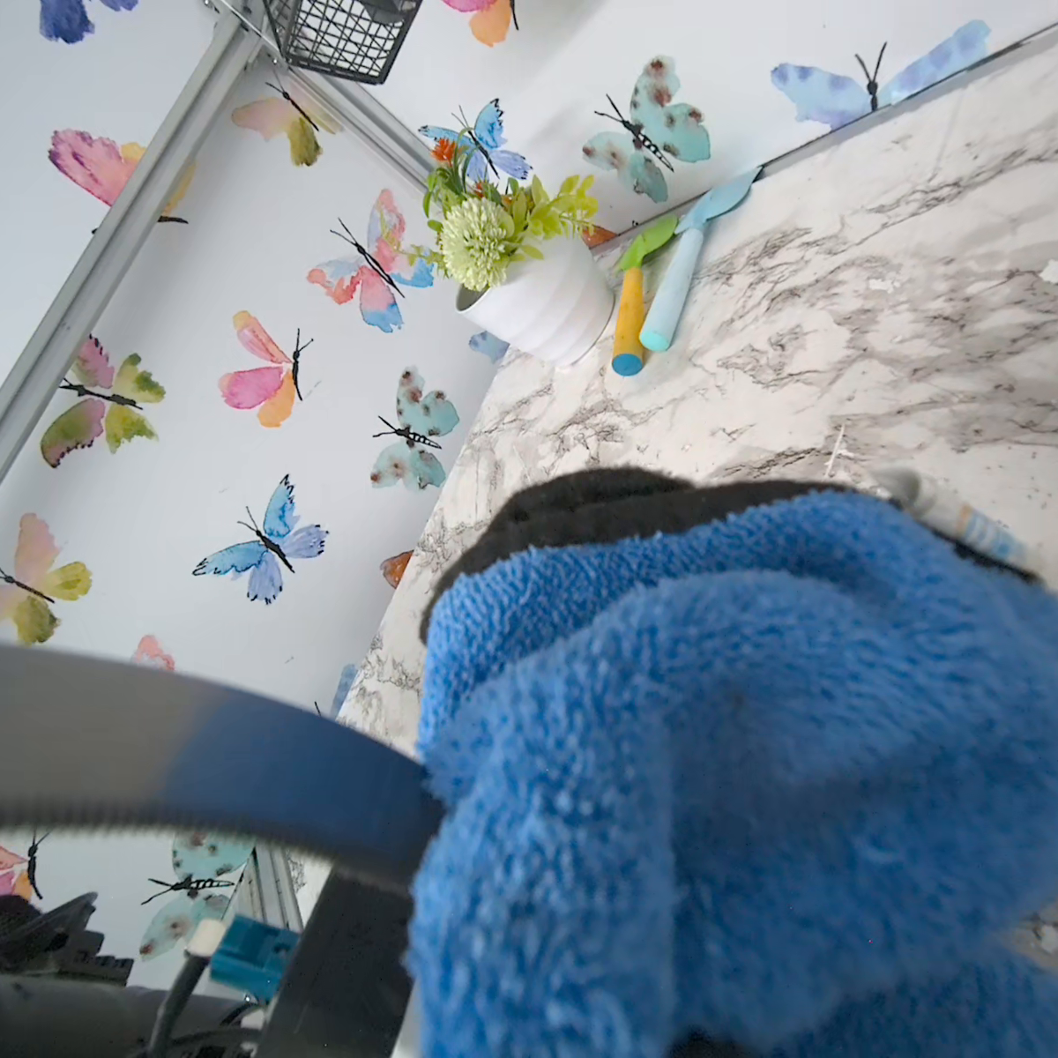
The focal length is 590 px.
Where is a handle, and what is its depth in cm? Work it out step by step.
Location: (675, 284)
Opposite edges: (651, 349), (695, 228)
Apparent size = √((695 − 651)² + (349 − 228)²) = 129 px
Real size ≈ 10.9 cm
Depth = focal length × real size / apparent size = 590 × 10.9 / 129 = 49.9 cm
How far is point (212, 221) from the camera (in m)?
0.632
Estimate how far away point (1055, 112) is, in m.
0.298
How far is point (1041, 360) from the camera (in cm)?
25.3
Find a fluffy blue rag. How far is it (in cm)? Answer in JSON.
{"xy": [640, 887], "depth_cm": 5.0}
